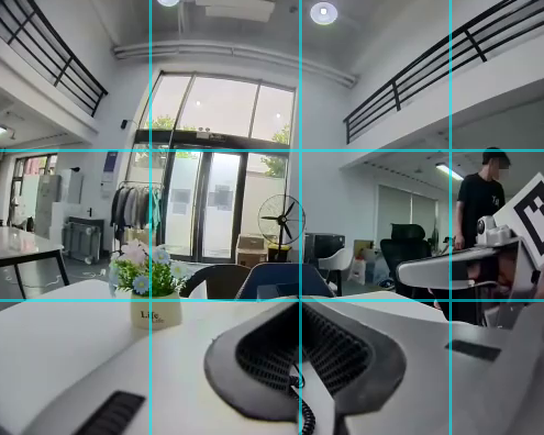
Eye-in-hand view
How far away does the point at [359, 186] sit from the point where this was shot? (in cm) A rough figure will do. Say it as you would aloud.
three hundred fifty-seven centimetres
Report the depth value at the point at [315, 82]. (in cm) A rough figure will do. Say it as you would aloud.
three hundred forty-eight centimetres
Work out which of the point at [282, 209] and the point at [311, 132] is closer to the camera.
the point at [282, 209]
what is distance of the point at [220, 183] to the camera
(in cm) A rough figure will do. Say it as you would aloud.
three hundred forty-four centimetres
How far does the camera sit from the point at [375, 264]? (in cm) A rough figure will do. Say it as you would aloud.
three hundred six centimetres
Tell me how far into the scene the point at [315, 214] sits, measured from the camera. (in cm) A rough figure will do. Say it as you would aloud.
three hundred thirty-nine centimetres
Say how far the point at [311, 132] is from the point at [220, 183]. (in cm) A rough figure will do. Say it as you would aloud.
two hundred thirty-one centimetres
